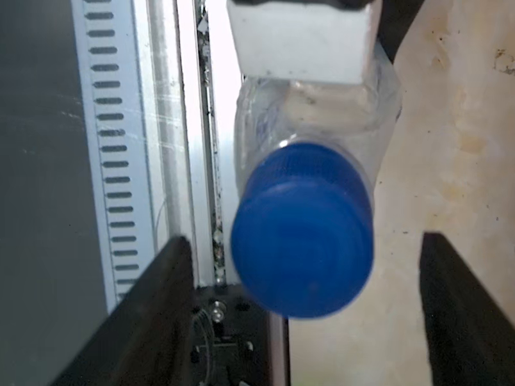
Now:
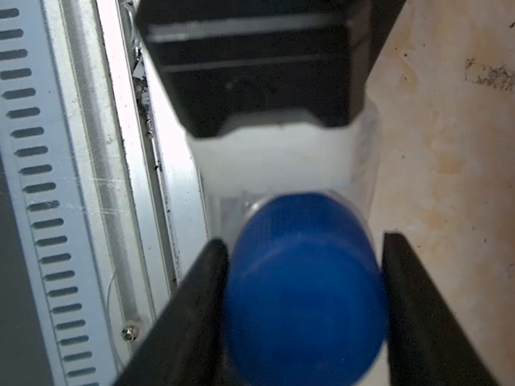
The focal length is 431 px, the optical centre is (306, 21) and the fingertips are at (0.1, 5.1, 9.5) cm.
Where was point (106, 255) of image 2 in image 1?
[160, 183]
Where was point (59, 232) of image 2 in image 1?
[123, 157]
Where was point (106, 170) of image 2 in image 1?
[166, 109]
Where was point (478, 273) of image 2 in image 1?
[487, 247]
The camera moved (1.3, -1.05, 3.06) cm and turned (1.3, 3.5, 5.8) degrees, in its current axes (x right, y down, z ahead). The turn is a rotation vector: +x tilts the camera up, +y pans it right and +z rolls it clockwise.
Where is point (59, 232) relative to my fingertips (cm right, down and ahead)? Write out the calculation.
Match in image 1: (123, 157)
Lens distortion: small
Without the rotation = (123, 157) rotated by (-1.3, -3.5, -5.8) degrees = (105, 192)
Parallax in x = 105 - 59 = 46 px
Pixels from centre = 105 - 306 = -201 px
Depth = (focal length * move right - pixels from centre * move ahead) / parallax = (431 * 1.3 - (-201) * 3.06) / 46 = (560.3 - (-615.06)) / 46 = 1175.36 / 46 = 25.6 cm
Right of the camera ≈ -14.7 cm
Down from the camera ≈ 11.8 cm
Offset = (right, down, depth) - fingertips = (-14.7, 11.8, 25.6) - (0.1, 5.1, 9.5) = (-14.8, 6.7, 16.1) cm
Between the fingers? no
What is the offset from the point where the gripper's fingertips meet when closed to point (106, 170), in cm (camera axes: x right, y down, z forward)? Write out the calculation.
Match in image 1: (166, 109)
Lens distortion: small
Without the rotation = (166, 109) rotated by (-1.3, -3.5, -5.8) degrees = (146, 137)
Parallax in x = 146 - 106 = 40 px
Pixels from centre = 146 - 306 = -160 px
Depth = (focal length * move right - pixels from centre * move ahead) / parallax = (431 * 1.3 - (-160) * 3.06) / 40 = (560.3 - (-489.6)) / 40 = 1049.9 / 40 = 26.2 cm
Right of the camera ≈ -12.3 cm
Down from the camera ≈ 8.5 cm
Offset = (right, down, depth) - fingertips = (-12.3, 8.5, 26.2) - (0.1, 5.1, 9.5) = (-12.4, 3.4, 16.7) cm
Between the fingers? no
